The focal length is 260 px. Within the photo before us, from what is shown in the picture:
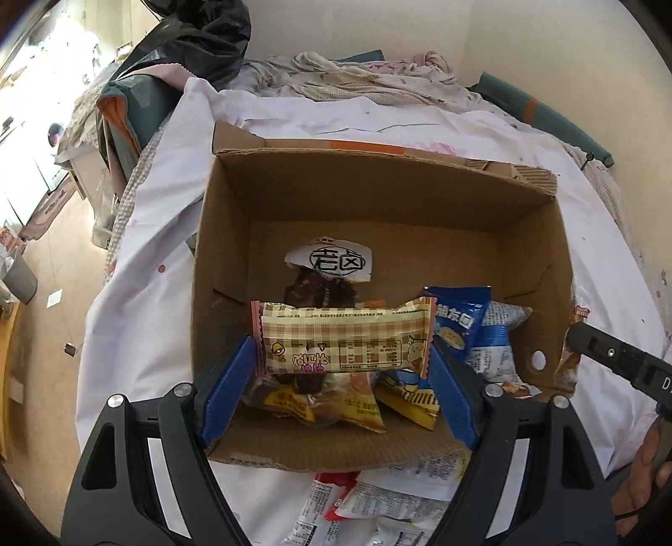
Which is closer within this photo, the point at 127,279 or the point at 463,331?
the point at 463,331

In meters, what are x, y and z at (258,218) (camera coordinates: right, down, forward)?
(-0.073, -0.047, 0.228)

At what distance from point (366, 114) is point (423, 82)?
36.2 cm

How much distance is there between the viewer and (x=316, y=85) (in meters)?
0.705

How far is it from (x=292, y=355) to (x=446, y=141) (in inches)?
23.89

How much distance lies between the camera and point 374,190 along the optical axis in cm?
18.8

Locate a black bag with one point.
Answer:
[201, 38]

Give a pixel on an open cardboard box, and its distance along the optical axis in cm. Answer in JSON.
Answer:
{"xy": [378, 193], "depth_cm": 19.2}

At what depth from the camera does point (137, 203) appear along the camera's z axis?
28.3cm

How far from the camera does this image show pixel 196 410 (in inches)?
2.53

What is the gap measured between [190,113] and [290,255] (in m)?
0.352

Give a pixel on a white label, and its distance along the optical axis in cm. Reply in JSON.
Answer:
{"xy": [331, 264], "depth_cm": 20.5}

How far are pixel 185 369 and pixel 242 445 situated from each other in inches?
4.72

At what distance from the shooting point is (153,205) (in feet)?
0.943

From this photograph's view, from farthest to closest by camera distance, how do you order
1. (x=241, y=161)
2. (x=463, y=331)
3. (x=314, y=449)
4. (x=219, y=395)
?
(x=463, y=331), (x=241, y=161), (x=314, y=449), (x=219, y=395)

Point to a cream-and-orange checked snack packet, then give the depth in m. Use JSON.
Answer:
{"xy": [345, 340], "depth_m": 0.112}

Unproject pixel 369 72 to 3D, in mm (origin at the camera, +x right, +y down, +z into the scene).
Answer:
(124, -754, 775)

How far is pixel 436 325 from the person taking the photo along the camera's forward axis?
19.1 cm

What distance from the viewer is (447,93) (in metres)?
0.767

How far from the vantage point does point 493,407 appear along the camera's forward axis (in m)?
0.061

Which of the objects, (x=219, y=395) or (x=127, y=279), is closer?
(x=219, y=395)
